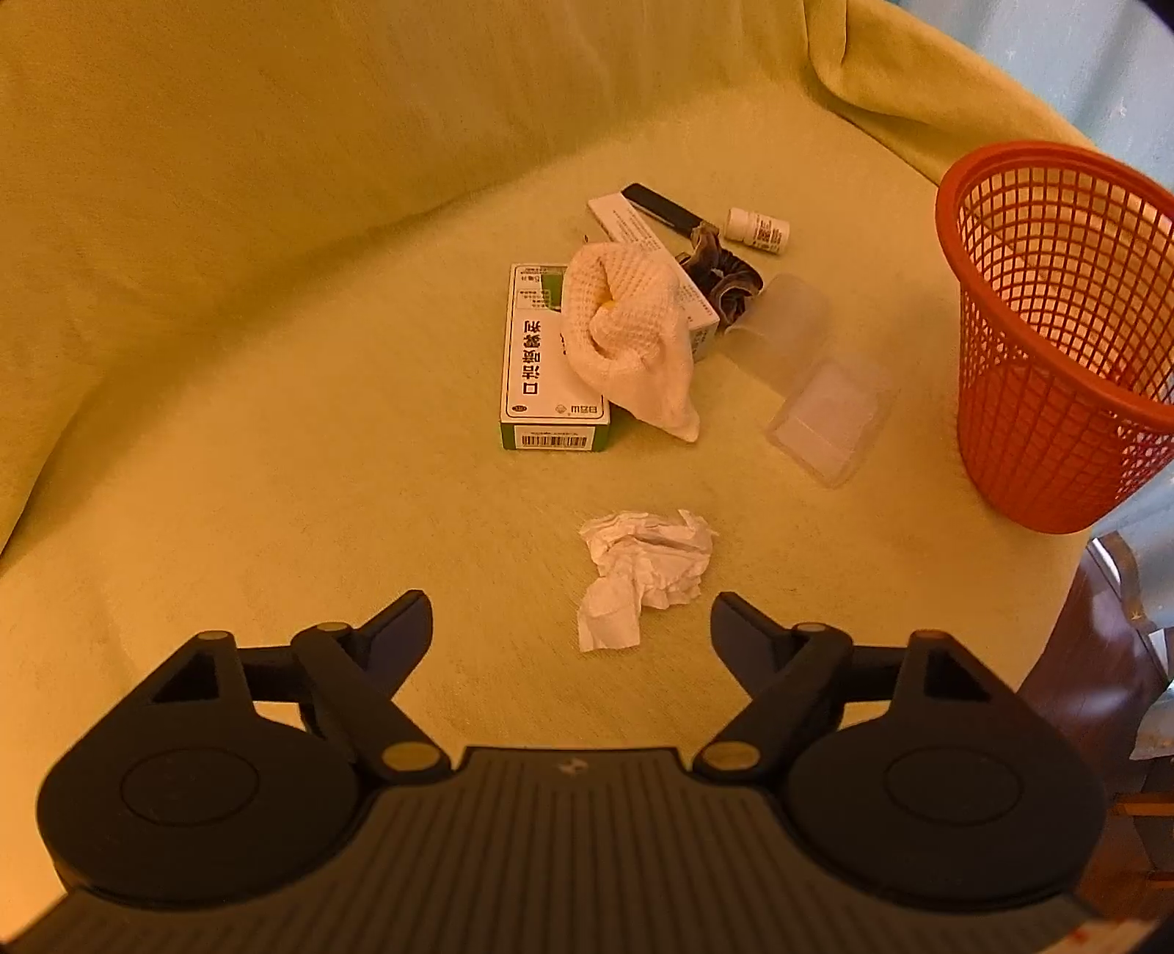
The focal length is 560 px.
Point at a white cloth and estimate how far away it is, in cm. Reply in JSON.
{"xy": [625, 329], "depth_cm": 23.9}
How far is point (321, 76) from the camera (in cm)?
22.0
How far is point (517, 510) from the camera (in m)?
0.281
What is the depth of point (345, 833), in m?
0.048
